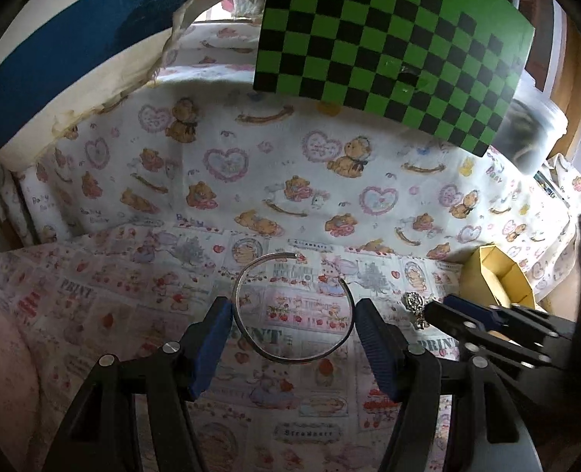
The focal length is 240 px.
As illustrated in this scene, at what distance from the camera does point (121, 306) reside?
0.150 m

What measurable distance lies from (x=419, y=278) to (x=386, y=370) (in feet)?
0.597

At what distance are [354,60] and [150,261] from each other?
0.215 m

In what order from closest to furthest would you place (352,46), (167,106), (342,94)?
(352,46) < (342,94) < (167,106)

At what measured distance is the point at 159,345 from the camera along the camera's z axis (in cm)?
13.6

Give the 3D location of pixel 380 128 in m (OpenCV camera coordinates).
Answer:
(0.064, -0.077, 0.147)

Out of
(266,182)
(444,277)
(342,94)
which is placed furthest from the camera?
(444,277)

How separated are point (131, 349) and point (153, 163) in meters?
0.151

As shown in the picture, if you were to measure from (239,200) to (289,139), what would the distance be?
0.230ft

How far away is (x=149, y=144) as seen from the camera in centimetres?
15.9

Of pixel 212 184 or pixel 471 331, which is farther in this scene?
pixel 212 184

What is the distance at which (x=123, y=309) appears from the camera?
148mm

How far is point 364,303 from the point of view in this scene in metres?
0.108

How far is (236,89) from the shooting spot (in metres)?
0.133

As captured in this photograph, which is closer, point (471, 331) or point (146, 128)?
point (471, 331)

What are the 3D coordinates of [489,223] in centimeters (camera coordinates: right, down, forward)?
(22.8, -1.6, 20.1)

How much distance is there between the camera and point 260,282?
0.619 feet

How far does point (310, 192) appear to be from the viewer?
7.52 inches

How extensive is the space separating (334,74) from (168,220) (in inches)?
7.87

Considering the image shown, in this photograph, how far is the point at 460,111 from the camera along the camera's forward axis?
0.355 feet

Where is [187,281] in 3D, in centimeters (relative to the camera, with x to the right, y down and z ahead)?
(-8.3, 3.7, 17.7)

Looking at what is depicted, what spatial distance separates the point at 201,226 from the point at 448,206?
242 millimetres
